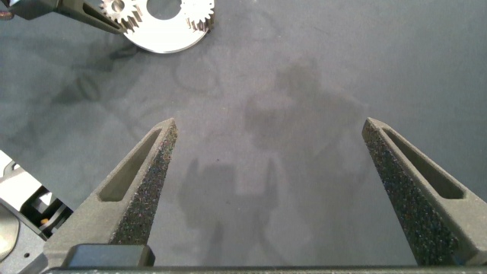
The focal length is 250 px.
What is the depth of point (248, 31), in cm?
35.4
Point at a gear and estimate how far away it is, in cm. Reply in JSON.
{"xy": [198, 21], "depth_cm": 31.9}
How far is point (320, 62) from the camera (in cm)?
36.1
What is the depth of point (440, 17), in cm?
38.8
